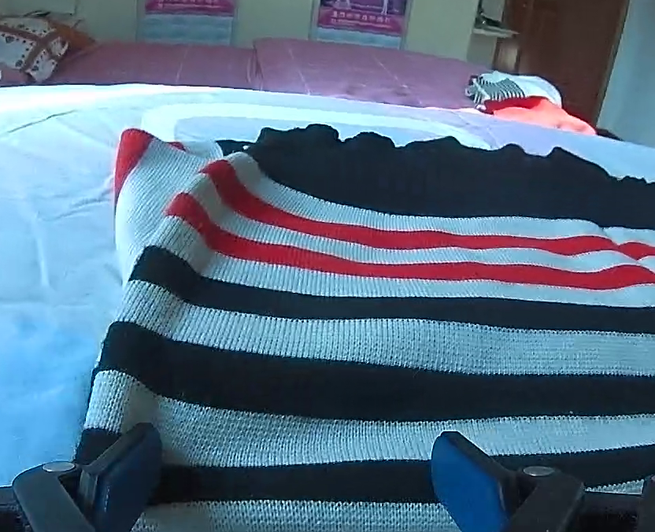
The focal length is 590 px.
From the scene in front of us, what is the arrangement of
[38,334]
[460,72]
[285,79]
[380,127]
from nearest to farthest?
[38,334] → [380,127] → [285,79] → [460,72]

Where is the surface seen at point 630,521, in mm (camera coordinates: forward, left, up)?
(80, -50, -40)

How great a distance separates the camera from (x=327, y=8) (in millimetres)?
2430

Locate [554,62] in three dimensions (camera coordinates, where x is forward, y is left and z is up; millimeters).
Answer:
(3270, -1386, 1254)

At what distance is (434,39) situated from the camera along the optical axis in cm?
260.8

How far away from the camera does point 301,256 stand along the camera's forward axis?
0.220 metres

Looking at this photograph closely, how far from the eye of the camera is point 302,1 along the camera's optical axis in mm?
2387

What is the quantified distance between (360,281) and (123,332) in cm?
8.7

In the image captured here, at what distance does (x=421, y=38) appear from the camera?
8.491 ft

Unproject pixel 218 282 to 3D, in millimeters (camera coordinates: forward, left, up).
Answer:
(196, 36, -6)

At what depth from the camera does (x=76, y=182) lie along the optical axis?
0.936ft

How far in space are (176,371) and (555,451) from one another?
10.9 centimetres

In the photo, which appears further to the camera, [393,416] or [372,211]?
[372,211]

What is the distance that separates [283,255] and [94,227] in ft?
0.307

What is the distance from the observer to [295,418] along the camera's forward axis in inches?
6.31

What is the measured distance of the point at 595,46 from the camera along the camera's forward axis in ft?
10.683

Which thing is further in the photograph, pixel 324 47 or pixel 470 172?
pixel 324 47

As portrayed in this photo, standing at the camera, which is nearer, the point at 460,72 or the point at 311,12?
the point at 460,72

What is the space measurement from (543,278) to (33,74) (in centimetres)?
152.7

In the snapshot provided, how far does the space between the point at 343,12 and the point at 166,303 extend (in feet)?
8.356

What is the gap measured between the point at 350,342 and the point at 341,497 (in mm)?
54

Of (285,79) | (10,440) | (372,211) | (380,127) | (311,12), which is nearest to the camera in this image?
(10,440)

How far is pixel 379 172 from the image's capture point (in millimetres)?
299
